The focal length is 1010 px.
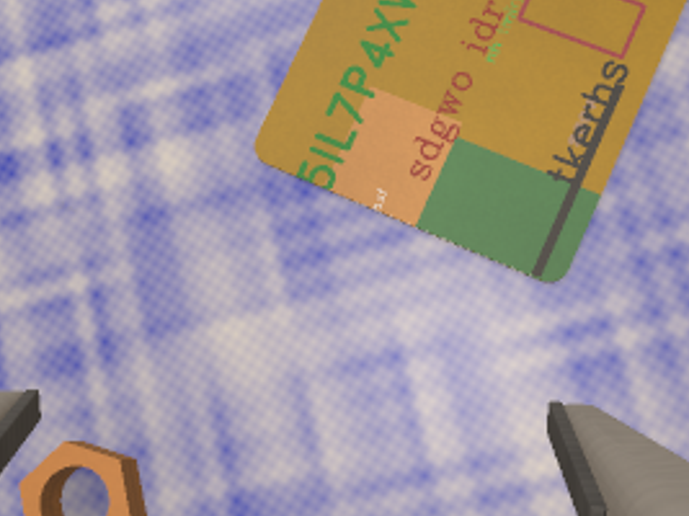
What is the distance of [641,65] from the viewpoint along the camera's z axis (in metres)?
0.160

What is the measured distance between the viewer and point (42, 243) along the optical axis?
0.167m

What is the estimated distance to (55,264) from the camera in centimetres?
16.6

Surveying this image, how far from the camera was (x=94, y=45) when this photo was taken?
0.564 ft

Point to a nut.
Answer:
(50, 501)

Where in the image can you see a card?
(507, 14)

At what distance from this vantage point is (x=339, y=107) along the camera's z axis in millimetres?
164
